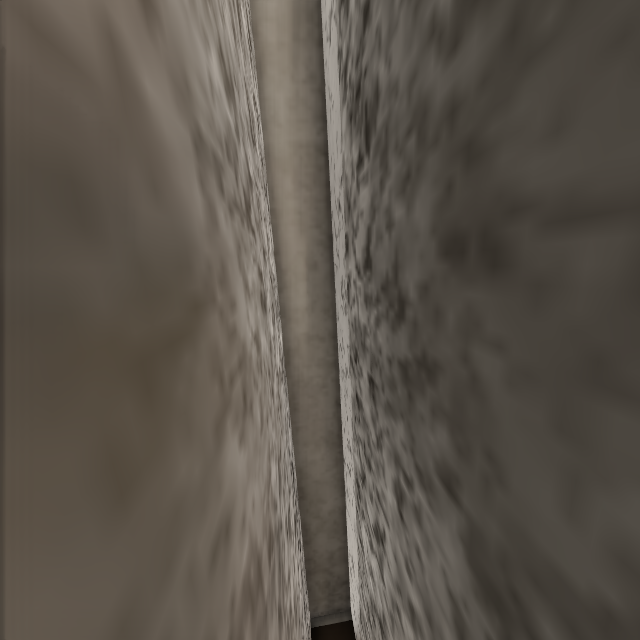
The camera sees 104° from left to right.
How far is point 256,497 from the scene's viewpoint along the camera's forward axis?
0.15 m

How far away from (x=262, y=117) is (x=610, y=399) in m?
0.57

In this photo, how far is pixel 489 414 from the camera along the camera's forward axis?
115 mm

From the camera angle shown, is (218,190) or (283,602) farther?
(283,602)

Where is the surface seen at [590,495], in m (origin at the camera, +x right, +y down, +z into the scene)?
(0.084, 0.054, 0.076)

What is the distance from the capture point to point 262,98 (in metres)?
0.44

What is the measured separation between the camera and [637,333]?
63mm

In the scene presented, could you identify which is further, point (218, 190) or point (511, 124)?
point (218, 190)

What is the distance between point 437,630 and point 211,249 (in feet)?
1.01

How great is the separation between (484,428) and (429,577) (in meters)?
0.17

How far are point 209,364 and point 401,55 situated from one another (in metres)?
0.23

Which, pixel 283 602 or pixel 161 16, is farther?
pixel 283 602

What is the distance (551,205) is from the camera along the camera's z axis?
0.265 feet

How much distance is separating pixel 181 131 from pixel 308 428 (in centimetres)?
59.5

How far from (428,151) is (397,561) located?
0.38 m

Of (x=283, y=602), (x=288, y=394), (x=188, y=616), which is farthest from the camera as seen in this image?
(x=288, y=394)

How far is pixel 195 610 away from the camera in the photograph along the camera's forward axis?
68 mm

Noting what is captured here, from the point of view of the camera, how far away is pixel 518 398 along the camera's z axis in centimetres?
9.9

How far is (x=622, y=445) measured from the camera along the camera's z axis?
68mm

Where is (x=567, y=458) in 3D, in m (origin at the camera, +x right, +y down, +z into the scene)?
(0.082, 0.046, 0.082)

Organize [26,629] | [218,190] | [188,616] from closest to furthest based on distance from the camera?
[26,629] → [188,616] → [218,190]

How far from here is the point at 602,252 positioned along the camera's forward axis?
0.07m

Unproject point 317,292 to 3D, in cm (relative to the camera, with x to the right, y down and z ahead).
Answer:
(-0.5, -5.8, 52.2)
